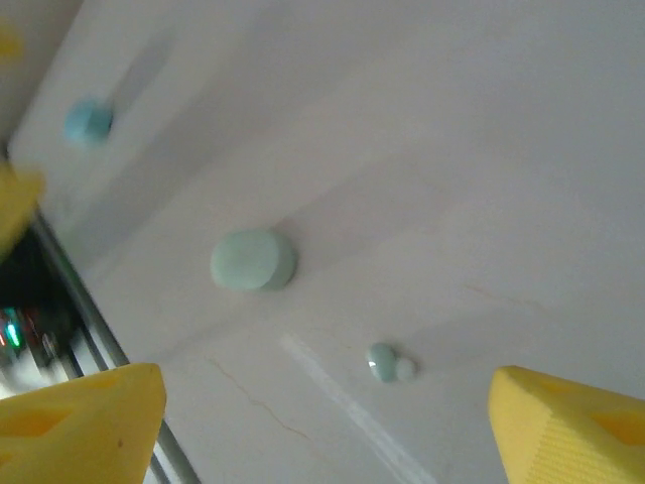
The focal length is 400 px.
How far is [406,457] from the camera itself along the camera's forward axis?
20.9cm

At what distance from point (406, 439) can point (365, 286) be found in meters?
0.09

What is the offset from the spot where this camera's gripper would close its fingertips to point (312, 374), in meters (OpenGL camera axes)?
(-0.006, -0.049, -0.153)

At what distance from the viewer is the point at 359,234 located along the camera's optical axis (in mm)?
250

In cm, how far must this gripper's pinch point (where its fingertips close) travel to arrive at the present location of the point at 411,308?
13.9

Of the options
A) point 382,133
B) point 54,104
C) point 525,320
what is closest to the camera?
point 525,320

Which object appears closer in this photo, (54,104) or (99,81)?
(99,81)

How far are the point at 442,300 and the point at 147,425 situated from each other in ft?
0.55

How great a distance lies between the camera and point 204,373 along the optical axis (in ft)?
0.96

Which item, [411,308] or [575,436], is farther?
[411,308]

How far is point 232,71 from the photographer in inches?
13.61

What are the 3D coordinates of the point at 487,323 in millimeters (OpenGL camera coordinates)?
(85, -42, -202)

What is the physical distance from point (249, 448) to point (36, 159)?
1.576 feet

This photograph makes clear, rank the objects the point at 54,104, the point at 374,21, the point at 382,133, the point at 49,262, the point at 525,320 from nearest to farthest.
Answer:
1. the point at 525,320
2. the point at 382,133
3. the point at 374,21
4. the point at 49,262
5. the point at 54,104

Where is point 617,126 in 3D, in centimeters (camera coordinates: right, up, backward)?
(14.4, 5.6, -19.0)

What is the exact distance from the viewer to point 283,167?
293 mm

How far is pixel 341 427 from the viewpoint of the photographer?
23.1cm

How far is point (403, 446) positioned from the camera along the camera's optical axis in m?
0.21

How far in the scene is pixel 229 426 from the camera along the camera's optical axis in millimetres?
272

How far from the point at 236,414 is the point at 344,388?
87 millimetres

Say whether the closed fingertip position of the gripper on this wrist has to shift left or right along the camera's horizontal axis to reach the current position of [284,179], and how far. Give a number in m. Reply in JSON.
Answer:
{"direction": "left", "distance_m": 0.028}

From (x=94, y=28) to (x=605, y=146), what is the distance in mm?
578

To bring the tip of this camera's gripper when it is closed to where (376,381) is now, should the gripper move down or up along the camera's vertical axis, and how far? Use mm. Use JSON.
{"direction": "down", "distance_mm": 46}

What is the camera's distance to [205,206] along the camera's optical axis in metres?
0.33

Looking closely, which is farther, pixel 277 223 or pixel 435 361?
pixel 277 223

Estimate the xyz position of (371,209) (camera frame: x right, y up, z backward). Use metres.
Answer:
(0.032, 0.021, -0.249)

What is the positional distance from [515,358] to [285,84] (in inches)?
9.75
